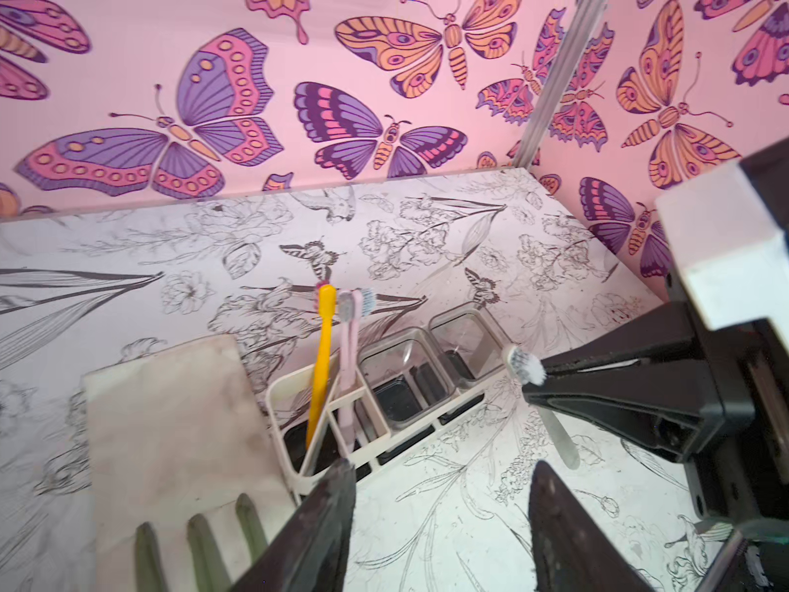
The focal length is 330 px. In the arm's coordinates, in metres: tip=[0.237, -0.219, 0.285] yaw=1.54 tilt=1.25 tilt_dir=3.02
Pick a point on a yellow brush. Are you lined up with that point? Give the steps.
Yellow brush: at (329, 301)
Spot straight below the gripper: (362, 583)
Offset right in the picture ~ -0.061 m
Offset up in the picture ~ 0.133 m
Picture right, in the arm's axes = (cos(yaw), sin(yaw)) = (cos(1.54), sin(1.54)) = (0.031, 1.000)
Picture up, in the arm's axes = (-sin(yaw), cos(yaw)) = (-1.000, 0.031)
Move = offset right * picture right + offset up * picture up = -0.061 * (0.031, 1.000) + 0.133 * (-1.000, 0.031) = (-0.135, -0.057) m
Target = tip + move = (0.237, -0.219) + (-0.135, -0.057) = (0.102, -0.276) m
Length of the move = sqrt((-0.135)**2 + (-0.057)**2) = 0.147 m
Lined up (within 0.02 m)? 0.147 >= 0.02, so no
